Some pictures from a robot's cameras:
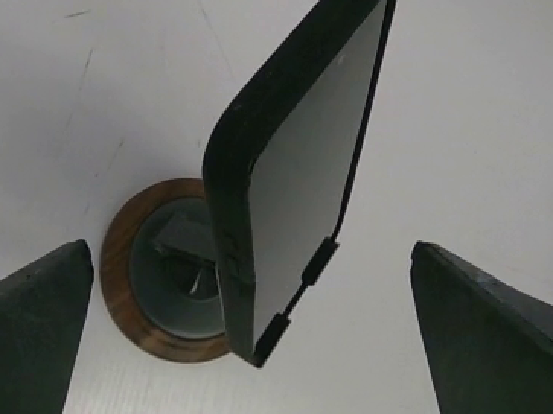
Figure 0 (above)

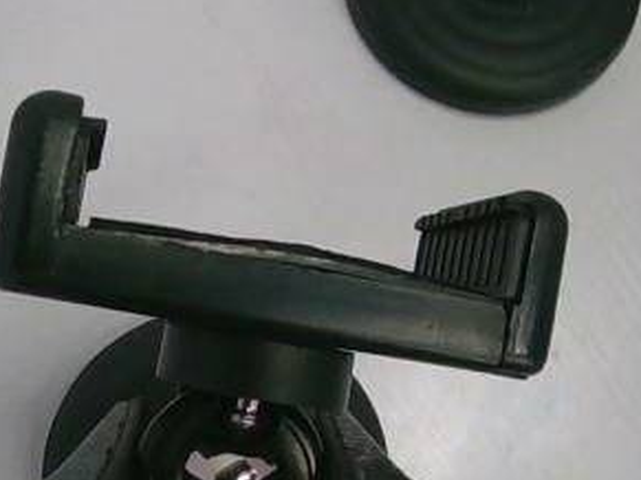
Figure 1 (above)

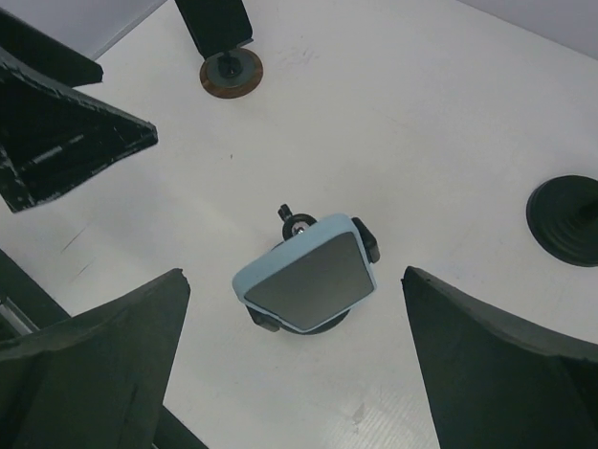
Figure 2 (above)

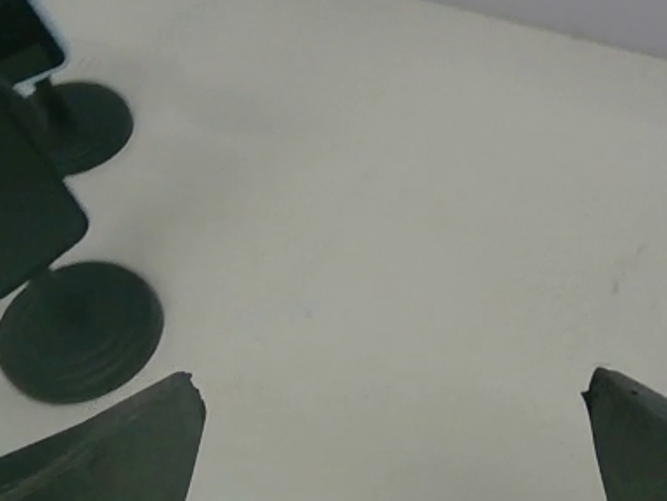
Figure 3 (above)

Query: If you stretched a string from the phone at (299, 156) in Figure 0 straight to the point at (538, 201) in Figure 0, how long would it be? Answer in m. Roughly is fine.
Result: Roughly 0.37 m
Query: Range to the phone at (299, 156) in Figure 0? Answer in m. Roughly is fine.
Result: Roughly 0.15 m
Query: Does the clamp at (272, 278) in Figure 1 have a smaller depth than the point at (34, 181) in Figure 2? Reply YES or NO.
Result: YES
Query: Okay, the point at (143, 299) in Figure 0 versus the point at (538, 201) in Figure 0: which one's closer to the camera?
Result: The point at (143, 299) in Figure 0
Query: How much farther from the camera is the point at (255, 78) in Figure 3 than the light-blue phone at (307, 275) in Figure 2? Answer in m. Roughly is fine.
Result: 0.45 m
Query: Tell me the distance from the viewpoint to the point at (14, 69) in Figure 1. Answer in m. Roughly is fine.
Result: Roughly 0.31 m
